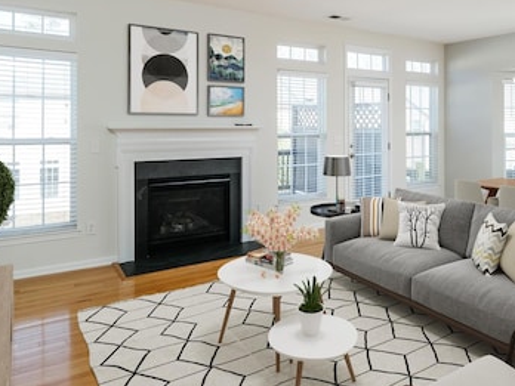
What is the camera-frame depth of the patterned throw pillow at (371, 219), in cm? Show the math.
Edges: (371, 196), (371, 237)
True size across the line of sight ~ 37.5 cm
Size in the image = 237 - 196 = 41 px
Focal length ~ 430 px
Distance = focal length * true size / size in the image = 430 * 37.5 / 41 = 393.3 cm
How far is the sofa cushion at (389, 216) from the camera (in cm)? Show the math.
Edges: (392, 198), (387, 240)
True size across the line of sight ~ 38.1 cm
Size in the image = sqrt((392 - 387)**2 + (240 - 198)**2) = 42 px
Distance = focal length * true size / size in the image = 430 * 38.1 / 42 = 390.1 cm
